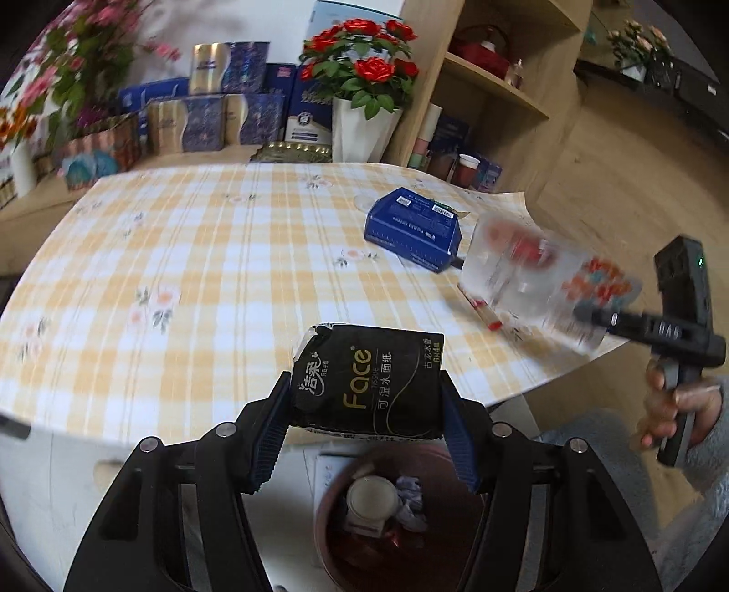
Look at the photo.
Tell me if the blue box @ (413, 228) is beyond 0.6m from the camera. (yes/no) no
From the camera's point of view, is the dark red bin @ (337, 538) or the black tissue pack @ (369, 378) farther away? dark red bin
